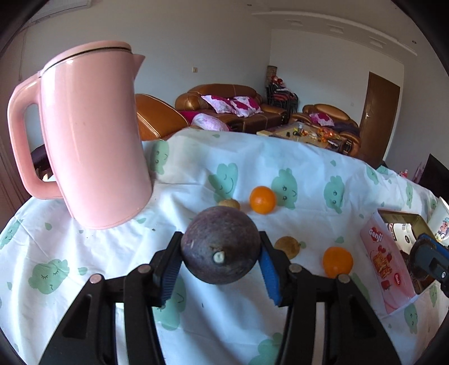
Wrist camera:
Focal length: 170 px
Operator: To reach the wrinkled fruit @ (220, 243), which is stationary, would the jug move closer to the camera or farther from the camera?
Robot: closer
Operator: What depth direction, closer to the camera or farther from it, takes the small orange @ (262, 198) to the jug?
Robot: closer
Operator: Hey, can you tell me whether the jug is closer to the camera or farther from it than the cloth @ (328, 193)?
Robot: closer
